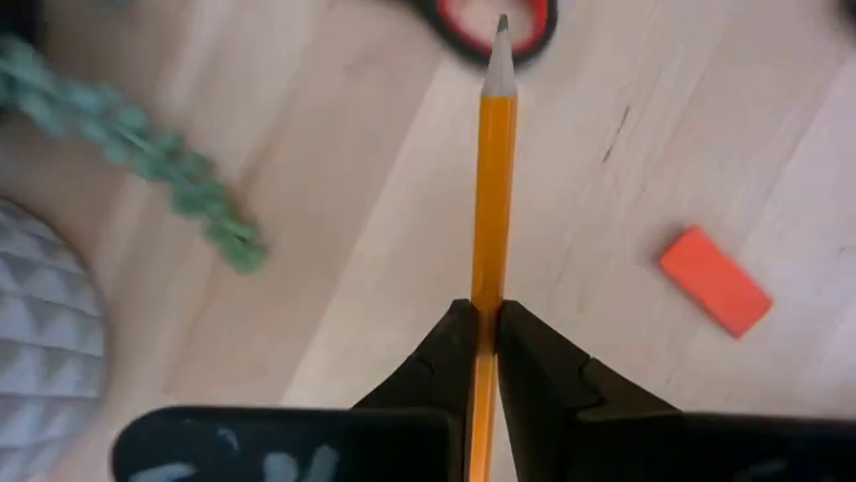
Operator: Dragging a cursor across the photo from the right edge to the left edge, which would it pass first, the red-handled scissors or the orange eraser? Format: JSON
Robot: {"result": "the orange eraser"}
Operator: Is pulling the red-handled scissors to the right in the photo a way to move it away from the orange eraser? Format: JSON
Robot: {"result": "no"}
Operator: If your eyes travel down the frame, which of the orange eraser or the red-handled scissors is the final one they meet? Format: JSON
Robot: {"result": "the orange eraser"}
